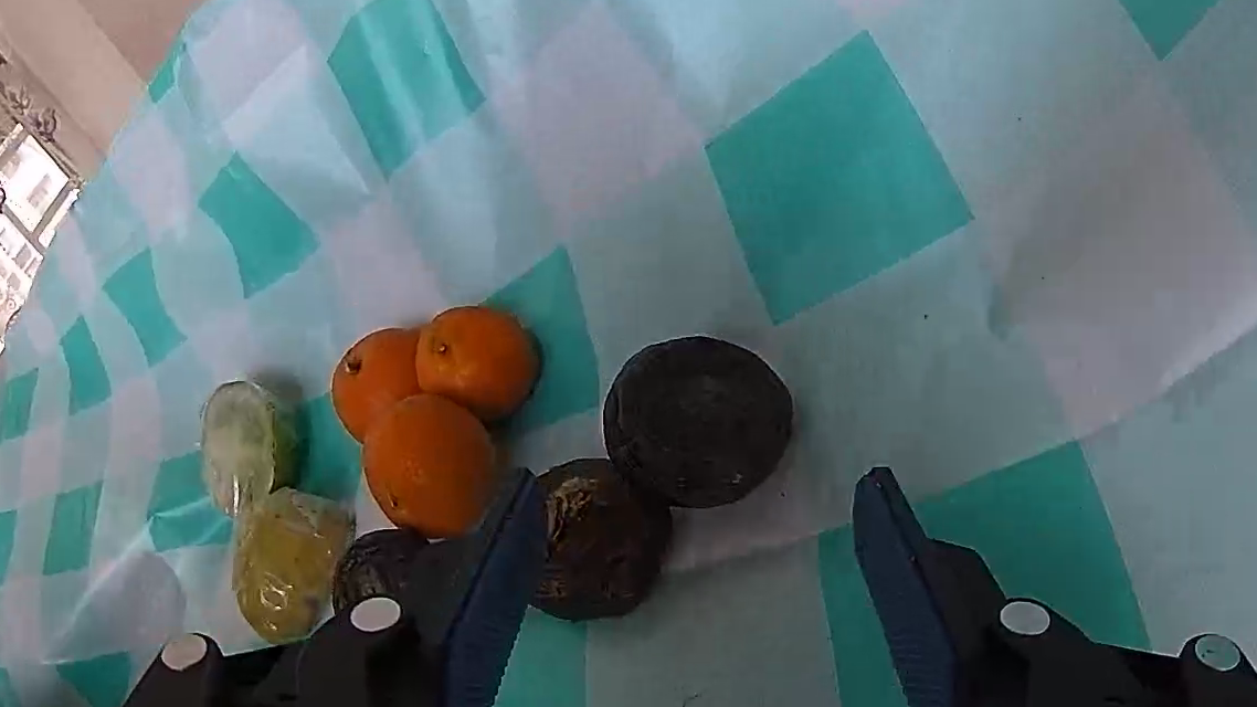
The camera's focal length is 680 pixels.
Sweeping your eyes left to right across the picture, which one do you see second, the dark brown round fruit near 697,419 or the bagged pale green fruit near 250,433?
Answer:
the dark brown round fruit
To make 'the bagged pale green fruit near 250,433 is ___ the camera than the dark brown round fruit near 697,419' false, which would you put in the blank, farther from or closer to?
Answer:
closer to
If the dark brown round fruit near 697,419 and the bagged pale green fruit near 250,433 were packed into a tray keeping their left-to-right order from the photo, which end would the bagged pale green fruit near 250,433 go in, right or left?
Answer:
left
